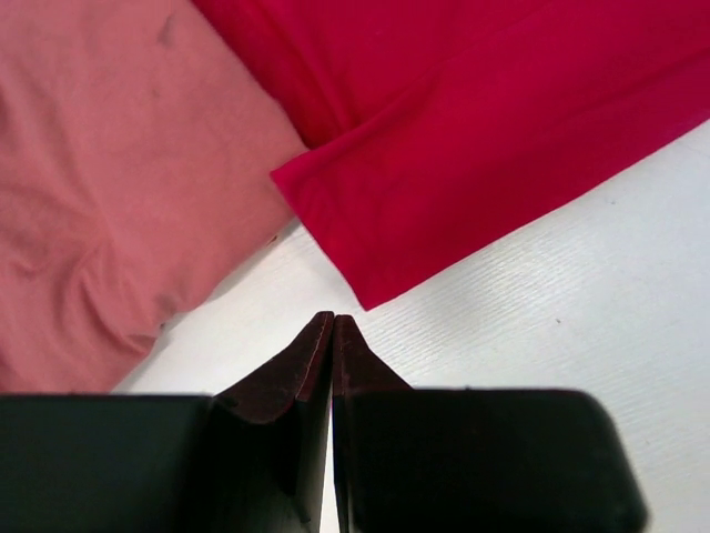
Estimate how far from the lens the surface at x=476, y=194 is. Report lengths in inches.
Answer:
9.3 in
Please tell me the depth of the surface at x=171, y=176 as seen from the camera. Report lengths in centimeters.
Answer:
22.1 cm
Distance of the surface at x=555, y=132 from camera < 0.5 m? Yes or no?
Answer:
Yes
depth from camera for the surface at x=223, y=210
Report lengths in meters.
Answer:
0.223 m
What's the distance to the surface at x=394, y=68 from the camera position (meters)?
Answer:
0.229 m
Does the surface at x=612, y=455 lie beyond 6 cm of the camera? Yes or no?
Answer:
No
